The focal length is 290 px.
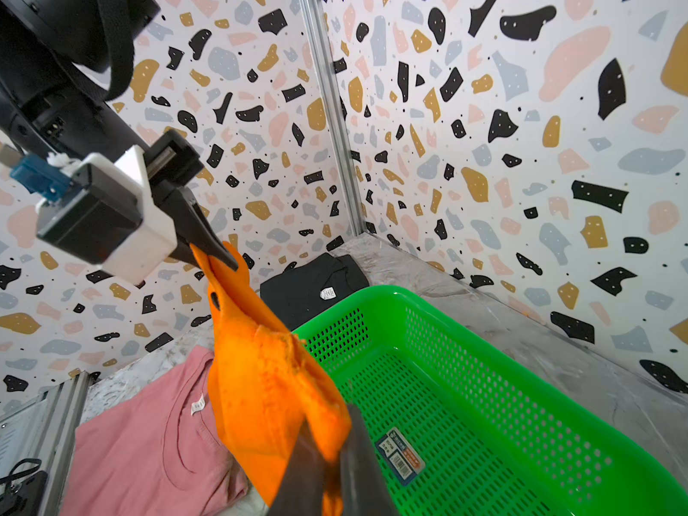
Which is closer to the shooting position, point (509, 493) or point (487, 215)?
point (509, 493)

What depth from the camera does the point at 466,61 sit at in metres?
0.40

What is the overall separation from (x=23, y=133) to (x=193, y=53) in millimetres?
486

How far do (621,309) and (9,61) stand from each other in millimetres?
599

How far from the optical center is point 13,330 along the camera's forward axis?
53.1 cm

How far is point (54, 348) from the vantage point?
57.3cm

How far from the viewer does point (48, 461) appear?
1.491 ft

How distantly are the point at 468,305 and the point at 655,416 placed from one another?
0.24 meters

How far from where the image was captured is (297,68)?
25.02 inches

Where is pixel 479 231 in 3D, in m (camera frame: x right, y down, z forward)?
(0.233, -0.042, 0.508)

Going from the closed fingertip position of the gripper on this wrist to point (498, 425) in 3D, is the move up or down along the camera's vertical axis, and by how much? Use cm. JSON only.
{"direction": "down", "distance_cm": 12.9}

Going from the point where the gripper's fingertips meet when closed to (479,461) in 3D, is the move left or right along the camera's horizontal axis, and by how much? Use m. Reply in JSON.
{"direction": "right", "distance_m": 0.154}

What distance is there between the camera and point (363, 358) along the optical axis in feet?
1.52

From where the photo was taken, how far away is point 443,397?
0.39 metres

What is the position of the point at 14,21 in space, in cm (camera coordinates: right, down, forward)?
(-18.1, -12.1, 15.1)

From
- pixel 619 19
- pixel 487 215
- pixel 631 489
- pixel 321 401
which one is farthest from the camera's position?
pixel 487 215

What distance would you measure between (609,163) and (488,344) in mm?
226

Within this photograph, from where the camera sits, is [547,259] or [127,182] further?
[547,259]

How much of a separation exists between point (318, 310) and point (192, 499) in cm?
32.3

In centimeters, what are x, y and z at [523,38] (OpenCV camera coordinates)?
(20.6, -23.5, 33.7)

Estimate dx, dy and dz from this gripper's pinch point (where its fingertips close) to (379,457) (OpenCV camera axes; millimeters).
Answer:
(45, 175, 257)

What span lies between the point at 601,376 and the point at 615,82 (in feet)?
1.04

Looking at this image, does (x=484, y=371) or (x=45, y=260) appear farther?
(x=45, y=260)

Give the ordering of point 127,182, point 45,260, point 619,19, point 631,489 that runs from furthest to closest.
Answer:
point 45,260 > point 619,19 > point 631,489 > point 127,182

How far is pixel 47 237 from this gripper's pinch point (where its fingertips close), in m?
0.12

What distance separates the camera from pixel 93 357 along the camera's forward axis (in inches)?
24.12

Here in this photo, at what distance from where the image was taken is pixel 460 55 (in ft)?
1.33
